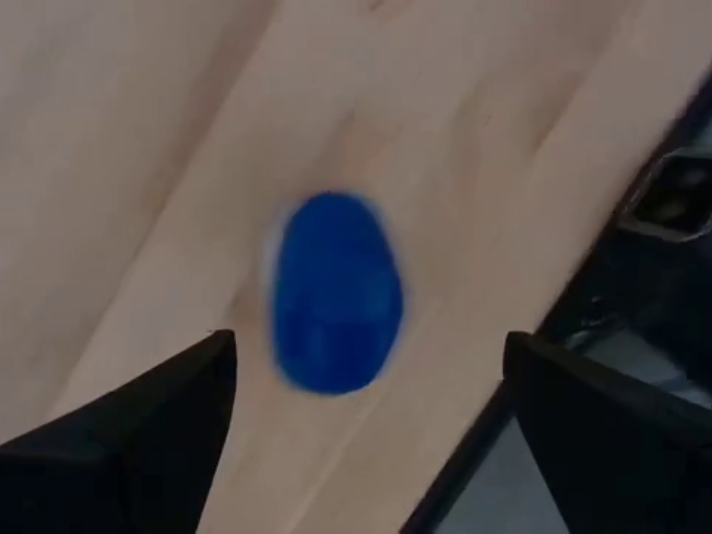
<question>Tell me how far into the scene the blue-lidded bottle at pixel (334, 291) sits, measured from the camera. Report lengths in centimetres. Roughly is fine.</question>
<answer>It's about 14 cm away.</answer>
<question>Give the depth of the spot at pixel (463, 141) relative to the camera. Report lengths in centimetres. Roughly is fine.</question>
<answer>It's roughly 23 cm from the lens.</answer>
<question>Checking: how far is the spot at pixel (433, 209) from my camera right now? Report lengths in centimetres. Roughly is fine.</question>
<answer>Around 24 cm.</answer>
<question>Give me the depth of the spot at pixel (217, 426). Report lengths in centimetres. Roughly is fine.</question>
<answer>It's 9 cm away.</answer>
<question>So is the spot at pixel (411, 300) further from the camera than 10 cm, would you say? Reply YES or NO.</question>
<answer>YES</answer>
<question>the spot at pixel (552, 441) or the spot at pixel (484, 217) nearer to camera</question>
<answer>The spot at pixel (552, 441) is closest.</answer>
